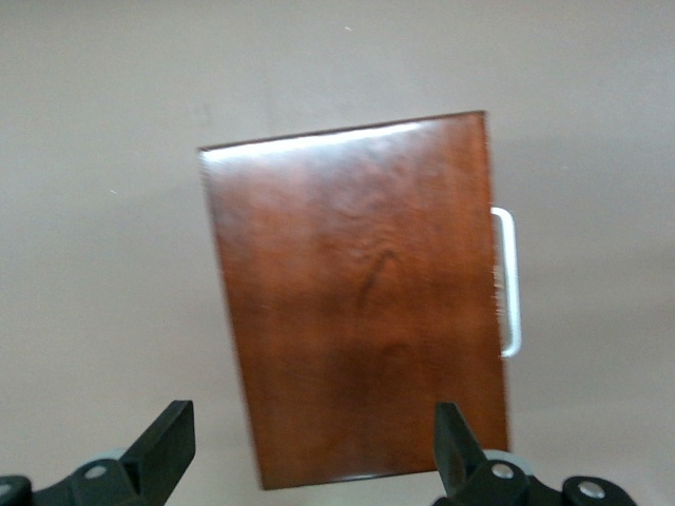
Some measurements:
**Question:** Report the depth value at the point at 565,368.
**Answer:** From the lens, the point at 565,368 is about 61 cm away.

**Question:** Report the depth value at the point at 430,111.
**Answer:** From the lens, the point at 430,111 is about 56 cm away.

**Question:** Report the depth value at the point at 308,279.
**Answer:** From the lens, the point at 308,279 is about 38 cm away.

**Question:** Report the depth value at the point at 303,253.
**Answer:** From the lens, the point at 303,253 is about 37 cm away.

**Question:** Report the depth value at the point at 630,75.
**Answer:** From the lens, the point at 630,75 is about 55 cm away.

